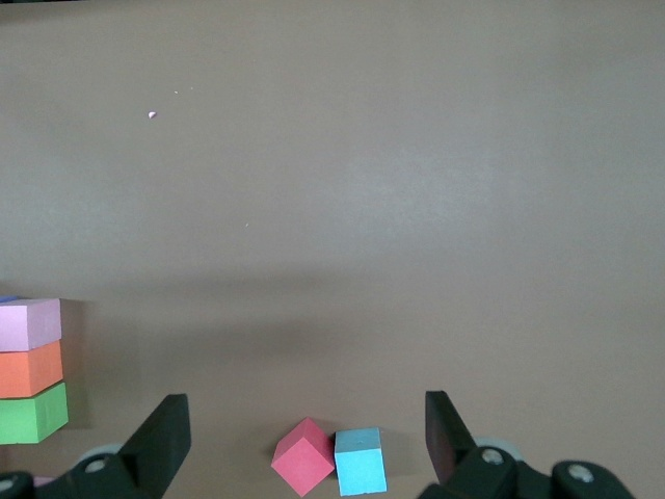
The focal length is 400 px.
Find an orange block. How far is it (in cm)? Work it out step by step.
Position in the image: (31, 371)
Edges: (26, 351), (35, 394)
Apparent size = sqrt((35 - 26)^2 + (394 - 351)^2) = 44 px
Actual size: about 5.9 cm
Depth = focal length * actual size / apparent size = 400 * 5.9 / 44 = 53.6 cm
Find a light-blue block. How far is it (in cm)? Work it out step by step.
Position in the image: (358, 454)
Edges: (335, 465), (383, 458)
Apparent size = sqrt((383 - 335)^2 + (465 - 458)^2) = 49 px
Actual size: about 6.2 cm
Depth = focal length * actual size / apparent size = 400 * 6.2 / 49 = 50.6 cm
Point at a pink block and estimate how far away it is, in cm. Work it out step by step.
Position in the image: (303, 462)
Edges: (283, 478), (326, 436)
Apparent size = sqrt((326 - 283)^2 + (478 - 436)^2) = 60 px
Actual size: about 7.7 cm
Depth = focal length * actual size / apparent size = 400 * 7.7 / 60 = 51.3 cm
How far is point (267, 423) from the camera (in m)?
0.573
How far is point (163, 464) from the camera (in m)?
0.126
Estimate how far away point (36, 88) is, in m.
0.558
